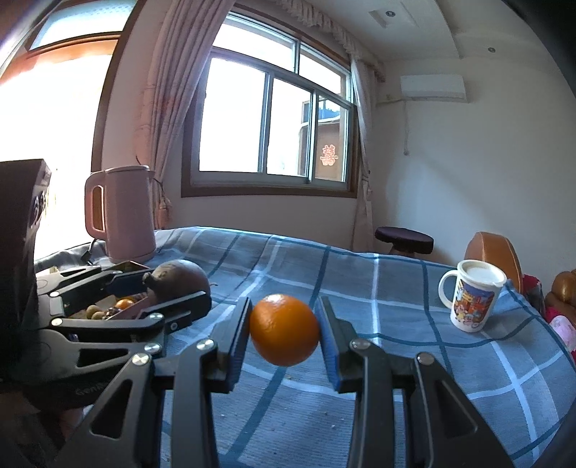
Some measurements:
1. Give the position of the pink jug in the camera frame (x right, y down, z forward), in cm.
(-36.2, -9.7, 40.2)
